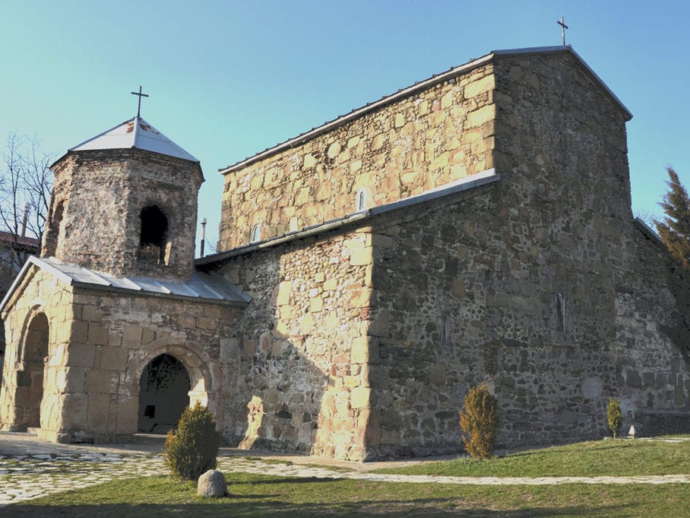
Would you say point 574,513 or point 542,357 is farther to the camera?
point 542,357

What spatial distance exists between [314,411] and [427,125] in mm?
6829

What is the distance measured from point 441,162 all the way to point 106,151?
728cm

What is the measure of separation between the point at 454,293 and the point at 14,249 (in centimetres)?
2240

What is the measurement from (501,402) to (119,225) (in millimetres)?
8661

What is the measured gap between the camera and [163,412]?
17.8 meters

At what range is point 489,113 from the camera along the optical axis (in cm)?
1393

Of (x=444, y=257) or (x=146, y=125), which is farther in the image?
(x=146, y=125)

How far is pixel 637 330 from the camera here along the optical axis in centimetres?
1600

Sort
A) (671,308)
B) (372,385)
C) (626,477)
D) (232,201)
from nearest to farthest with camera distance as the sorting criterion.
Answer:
1. (626,477)
2. (372,385)
3. (671,308)
4. (232,201)

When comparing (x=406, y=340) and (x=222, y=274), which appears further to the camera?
(x=222, y=274)

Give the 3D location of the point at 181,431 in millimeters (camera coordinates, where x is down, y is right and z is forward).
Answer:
(2329, -2211, 9132)

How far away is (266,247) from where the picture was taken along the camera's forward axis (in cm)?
1422

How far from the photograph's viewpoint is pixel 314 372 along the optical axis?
12.5 m

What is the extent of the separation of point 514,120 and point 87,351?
32.0ft

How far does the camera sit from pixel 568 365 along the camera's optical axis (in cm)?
1431

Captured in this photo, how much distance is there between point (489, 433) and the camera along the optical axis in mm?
10423

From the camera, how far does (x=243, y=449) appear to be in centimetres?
1349

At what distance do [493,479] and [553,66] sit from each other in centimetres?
1028

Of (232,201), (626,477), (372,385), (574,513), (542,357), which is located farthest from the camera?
(232,201)

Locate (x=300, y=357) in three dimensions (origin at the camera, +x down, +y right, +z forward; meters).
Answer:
(1.90, -0.85, 12.98)

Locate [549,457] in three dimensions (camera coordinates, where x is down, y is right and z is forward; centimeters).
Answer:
(300, 309, 1018)

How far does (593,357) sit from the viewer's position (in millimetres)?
14862
